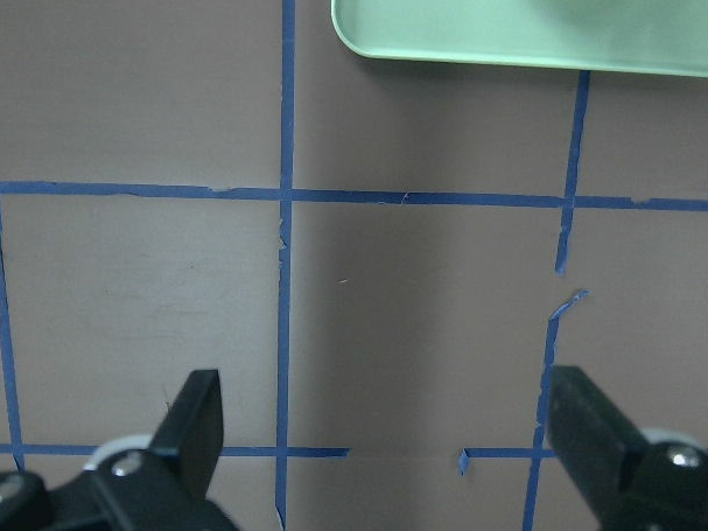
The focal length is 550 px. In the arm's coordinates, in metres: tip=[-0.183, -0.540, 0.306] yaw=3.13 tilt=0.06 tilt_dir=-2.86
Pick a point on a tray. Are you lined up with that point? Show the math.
Tray: pixel (523, 18)
Going straight down, the gripper lands at: (345, 226)
Error right in the image ≈ 0.143 m
Error up in the image ≈ 0.163 m
Image right, in the arm's axes = (cos(yaw), sin(yaw)) = (cos(3.13), sin(3.13)) = (-1.000, 0.012)
Image up, in the arm's axes = (-sin(yaw), cos(yaw)) = (-0.012, -1.000)
Move = error right × image right + error up × image up = 0.143 × (-1.000, 0.012) + 0.163 × (-0.012, -1.000) = (-0.145, -0.161) m
Target = tip + move = (-0.183, -0.540) + (-0.145, -0.161) = (-0.328, -0.701) m
Length of the move = √((-0.145)² + (-0.161)²) = 0.217 m
Lined up (within 0.02 m)? 0.217 ≥ 0.02, so no
